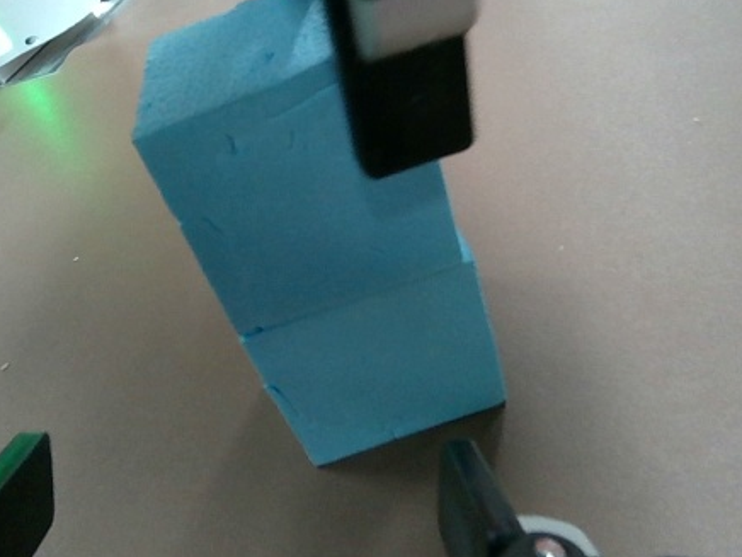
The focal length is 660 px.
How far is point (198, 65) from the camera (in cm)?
14.5
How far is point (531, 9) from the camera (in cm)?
39.0
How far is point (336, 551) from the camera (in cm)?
18.1
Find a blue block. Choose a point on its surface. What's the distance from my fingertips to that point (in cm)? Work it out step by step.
Where the fingertips would meet: at (251, 452), depth ≈ 16.4 cm
Blue block: at (244, 140), depth ≈ 13.4 cm
Ahead = object depth - fingertip depth = 13.4 - 16.4 = -3.0 cm
Right of the fingertips ≈ 0.0 cm
Down from the fingertips ≈ -7.4 cm
Distance = sqrt(ahead^2 + right^2 + down^2) = sqrt((-3.0)^2 + 0.0^2 + (-7.4)^2) = 8.0 cm
